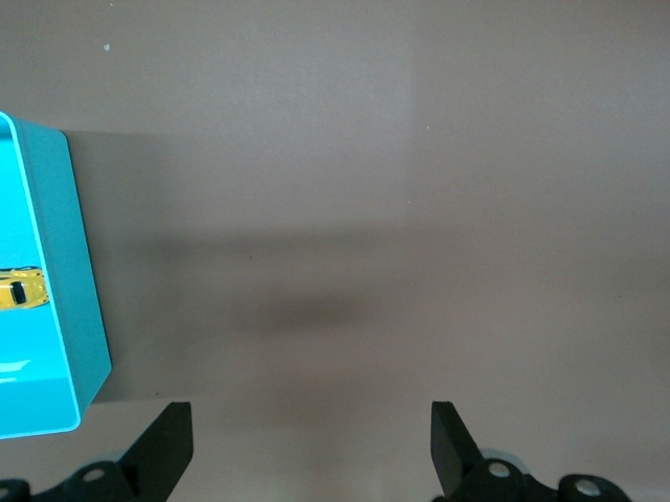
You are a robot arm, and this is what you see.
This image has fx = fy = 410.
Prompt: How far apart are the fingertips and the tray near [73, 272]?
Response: about 15.1 in

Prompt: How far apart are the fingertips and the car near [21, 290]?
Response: about 17.5 in

